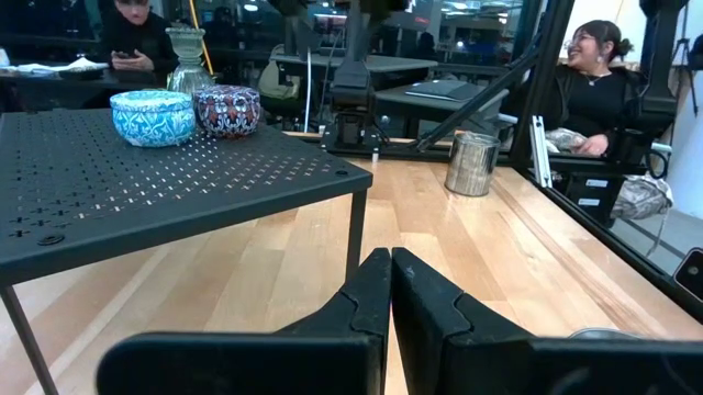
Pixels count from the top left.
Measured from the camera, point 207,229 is 20 centimetres away.
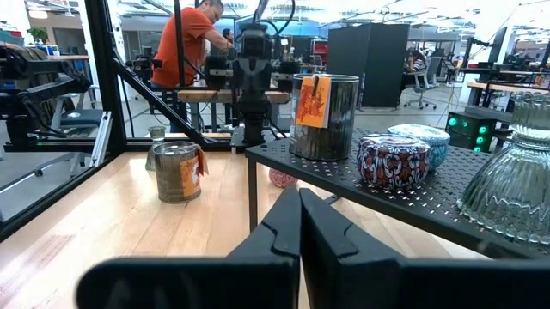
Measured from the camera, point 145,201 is 49 centimetres away.
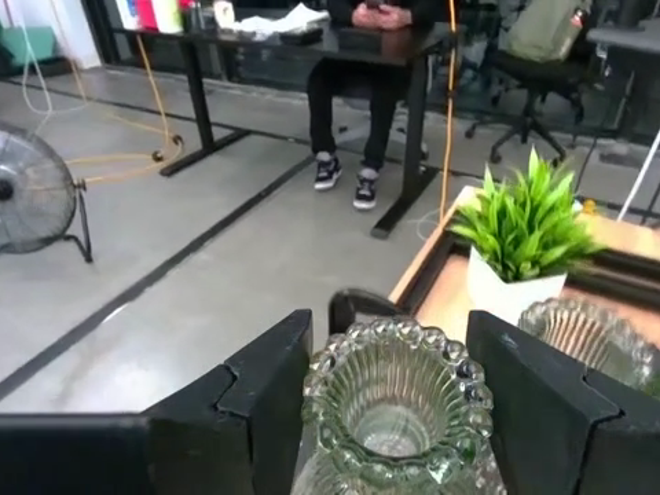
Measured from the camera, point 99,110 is 343 centimetres away.
